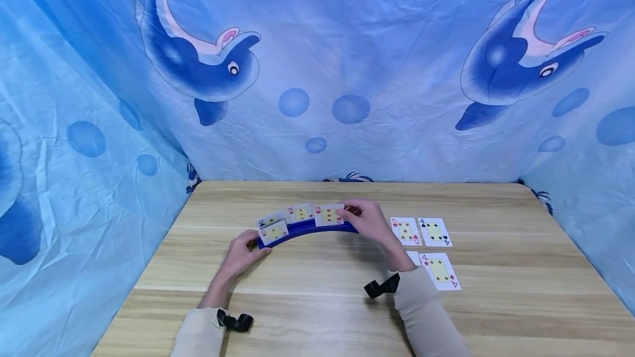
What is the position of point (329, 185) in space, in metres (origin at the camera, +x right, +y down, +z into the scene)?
(0.021, 0.027, 0.711)

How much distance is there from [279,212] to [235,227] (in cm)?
17.2

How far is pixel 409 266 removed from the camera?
39.8 cm

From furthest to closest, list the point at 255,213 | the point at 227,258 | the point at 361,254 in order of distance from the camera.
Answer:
the point at 255,213
the point at 361,254
the point at 227,258

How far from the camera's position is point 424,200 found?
656 millimetres

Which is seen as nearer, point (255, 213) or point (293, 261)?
point (293, 261)

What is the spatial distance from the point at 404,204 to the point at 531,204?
350mm

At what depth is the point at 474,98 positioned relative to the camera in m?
0.499

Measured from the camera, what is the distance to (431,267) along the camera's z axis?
0.519 meters

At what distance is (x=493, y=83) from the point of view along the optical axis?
0.476 metres

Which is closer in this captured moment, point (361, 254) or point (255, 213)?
point (361, 254)

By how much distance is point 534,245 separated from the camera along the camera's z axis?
552 millimetres

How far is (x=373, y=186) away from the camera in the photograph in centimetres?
71.1

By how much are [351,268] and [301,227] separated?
0.513 feet

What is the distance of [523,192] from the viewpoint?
0.669 meters

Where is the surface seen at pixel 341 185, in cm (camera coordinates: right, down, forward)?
(5.9, 2.7, 71.2)

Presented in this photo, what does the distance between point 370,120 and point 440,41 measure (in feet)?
0.692

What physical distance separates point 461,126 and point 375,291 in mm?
458

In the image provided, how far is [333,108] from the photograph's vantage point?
1.806 ft

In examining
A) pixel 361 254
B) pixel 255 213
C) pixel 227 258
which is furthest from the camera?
pixel 255 213

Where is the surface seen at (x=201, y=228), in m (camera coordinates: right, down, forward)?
(-0.320, 0.147, 0.606)

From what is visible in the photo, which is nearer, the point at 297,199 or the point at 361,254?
the point at 361,254

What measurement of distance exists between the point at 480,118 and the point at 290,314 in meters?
0.626
